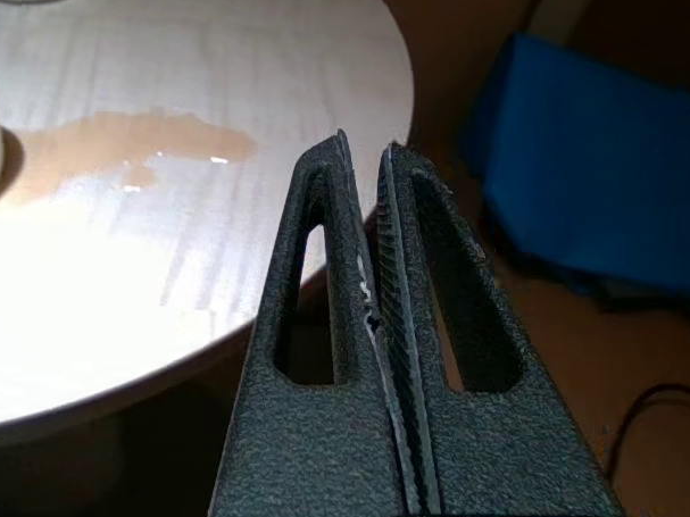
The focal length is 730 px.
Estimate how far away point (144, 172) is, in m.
0.420
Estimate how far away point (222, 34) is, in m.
0.529
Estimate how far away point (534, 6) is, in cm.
84.5
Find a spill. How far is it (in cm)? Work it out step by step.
Pixel: (108, 141)
Endpoints: (22, 162), (252, 138)
Size in the image = sqrt((252 - 22)**2 + (162 - 138)**2) = 231 px
Real size ~ 13.5 cm
Distance from the camera = focal length * real size / size in the image = 730 * 13.5 / 231 = 42.7 cm
